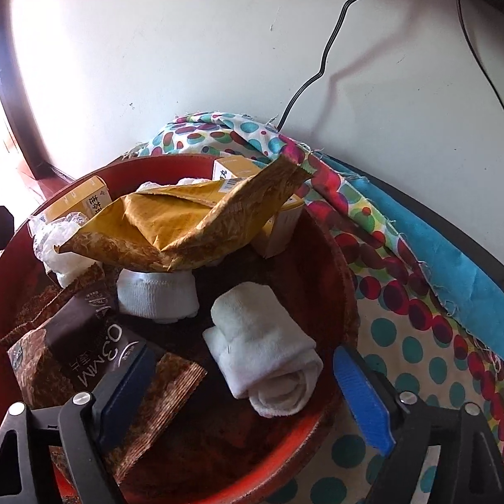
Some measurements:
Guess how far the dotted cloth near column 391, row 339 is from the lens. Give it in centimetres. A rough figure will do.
18 cm
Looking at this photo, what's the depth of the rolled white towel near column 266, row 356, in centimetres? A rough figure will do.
12 cm
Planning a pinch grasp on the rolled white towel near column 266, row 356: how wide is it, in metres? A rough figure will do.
0.05 m
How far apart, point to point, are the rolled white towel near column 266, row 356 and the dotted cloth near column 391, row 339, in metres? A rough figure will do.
0.13 m
